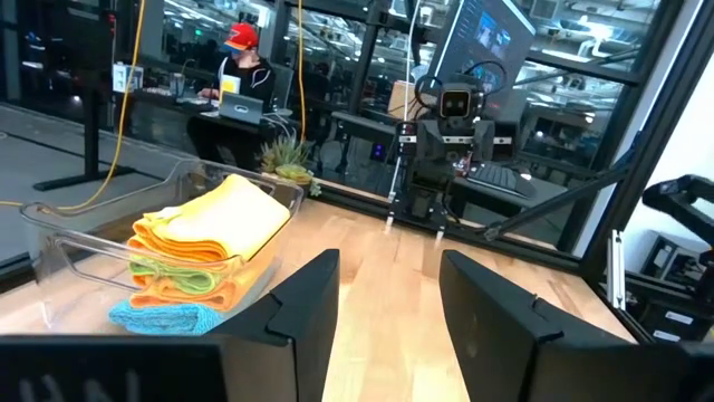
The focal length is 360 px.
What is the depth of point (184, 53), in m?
3.016
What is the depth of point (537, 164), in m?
2.823
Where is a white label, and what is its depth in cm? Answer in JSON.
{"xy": [673, 316], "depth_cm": 81.3}
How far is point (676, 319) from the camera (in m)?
0.814
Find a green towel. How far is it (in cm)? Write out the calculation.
Pixel: (196, 283)
Edges: (130, 267), (215, 287)
Apparent size = √((215 - 130)² + (287 - 267)²) = 87 px
True size ≈ 7.3 cm
Depth = focal length · true size / apparent size = 360 · 7.3 / 87 = 30.2 cm
